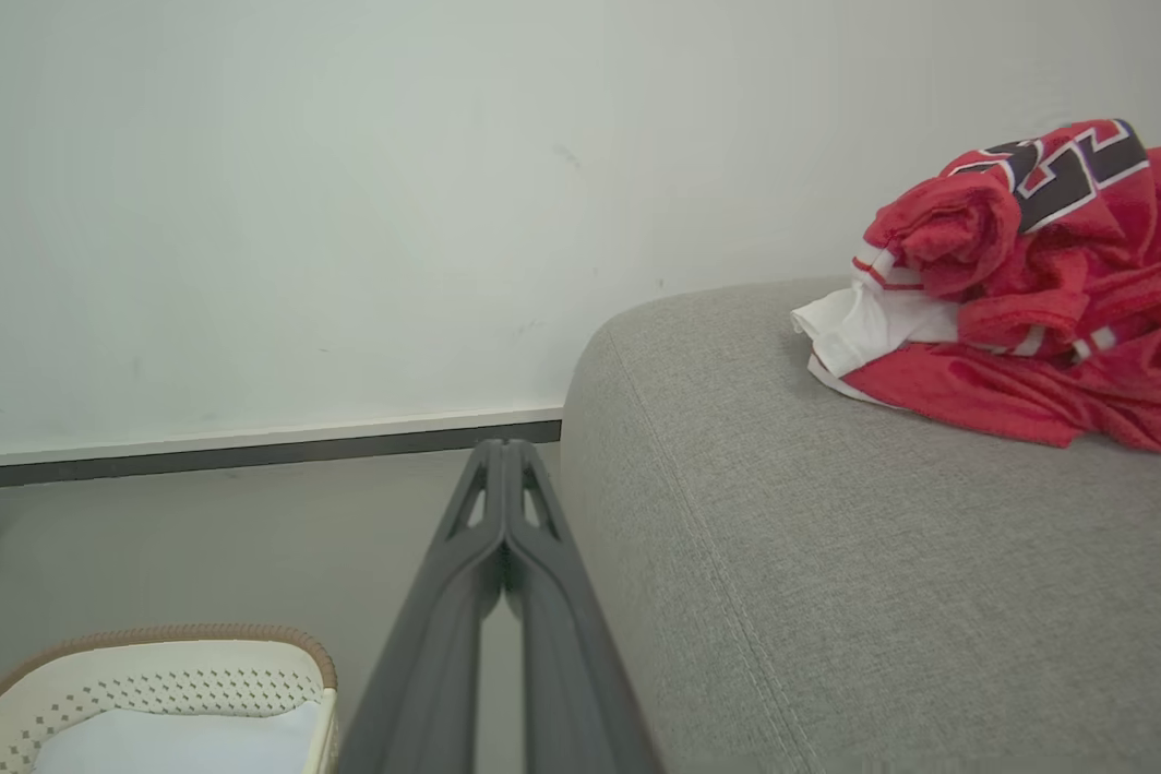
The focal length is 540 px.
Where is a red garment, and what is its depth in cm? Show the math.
Position in the image: (1053, 235)
Opposite edges: (1026, 439), (1043, 135)
Size in pixels = sqrt((1043 - 1026)^2 + (439 - 135)^2) = 304 px
True size ≈ 14.2 cm
Depth = focal length * true size / size in pixels = 540 * 14.2 / 304 = 25.2 cm
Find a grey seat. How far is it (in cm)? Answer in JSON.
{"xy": [902, 590], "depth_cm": 21.3}
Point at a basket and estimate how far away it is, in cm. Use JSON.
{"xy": [204, 668], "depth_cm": 46.7}
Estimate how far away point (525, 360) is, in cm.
79.3
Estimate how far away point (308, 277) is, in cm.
70.9
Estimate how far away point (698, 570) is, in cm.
26.7
